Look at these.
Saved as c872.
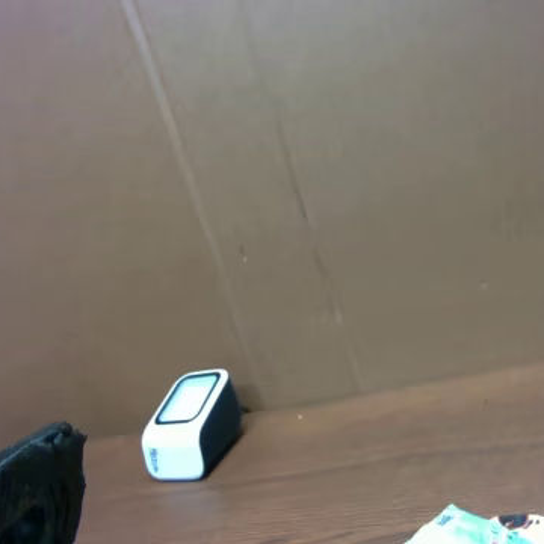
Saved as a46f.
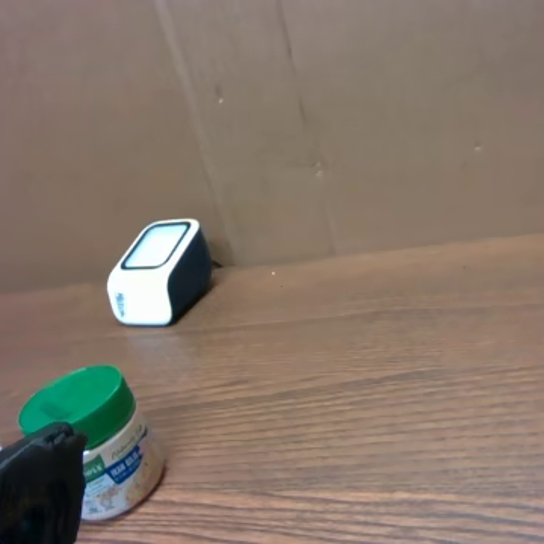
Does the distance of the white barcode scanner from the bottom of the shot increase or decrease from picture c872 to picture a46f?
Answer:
increase
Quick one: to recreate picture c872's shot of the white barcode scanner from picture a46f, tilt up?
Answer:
yes
